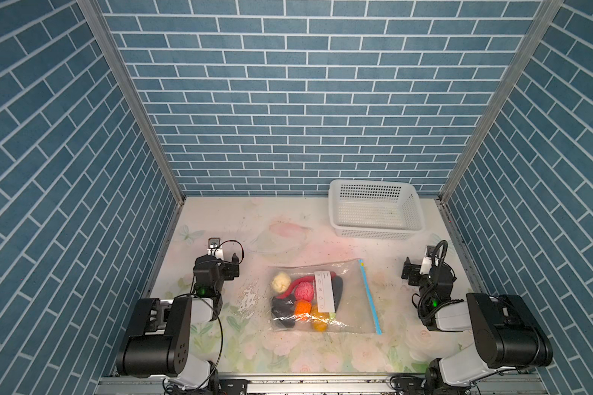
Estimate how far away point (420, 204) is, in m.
1.077
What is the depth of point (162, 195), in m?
1.133
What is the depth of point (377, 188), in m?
1.164
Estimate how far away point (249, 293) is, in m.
0.946
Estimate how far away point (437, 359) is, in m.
0.679
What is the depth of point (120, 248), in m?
0.860
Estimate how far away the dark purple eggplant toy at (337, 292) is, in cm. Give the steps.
Edges: (337, 275), (337, 308)
Physical size ~ 11.5 cm
Size in pixels = 308 - 275 = 33 px
Focal length ~ 280 px
Depth = focal length * physical size / size in pixels = 280 * 11.5 / 33 = 97.6 cm
